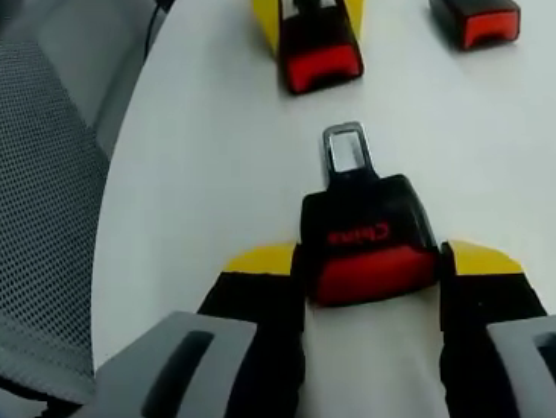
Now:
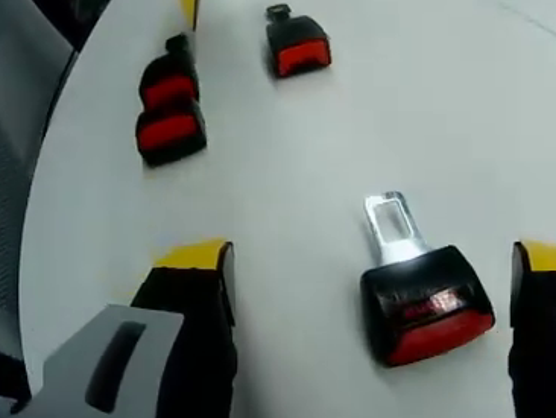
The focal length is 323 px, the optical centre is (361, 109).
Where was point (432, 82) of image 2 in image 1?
out of view
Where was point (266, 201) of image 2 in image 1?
[491, 215]
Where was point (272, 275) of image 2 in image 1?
hidden
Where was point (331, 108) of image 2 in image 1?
[535, 94]
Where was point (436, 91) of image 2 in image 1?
out of view
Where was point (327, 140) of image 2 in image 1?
[543, 135]
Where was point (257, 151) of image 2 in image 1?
[462, 145]
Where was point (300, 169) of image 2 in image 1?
[523, 172]
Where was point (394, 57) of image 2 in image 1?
out of view
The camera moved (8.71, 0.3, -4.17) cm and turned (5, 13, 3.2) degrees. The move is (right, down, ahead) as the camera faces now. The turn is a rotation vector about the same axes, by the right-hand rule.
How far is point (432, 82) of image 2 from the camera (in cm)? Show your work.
In image 1: out of view, so can't triangulate
Estimated depth ≈ 26.5 cm
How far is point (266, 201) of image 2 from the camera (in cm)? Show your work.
In image 1: (491, 215)
Lens distortion: too large to triangulate
Estimated depth ≈ 18.0 cm
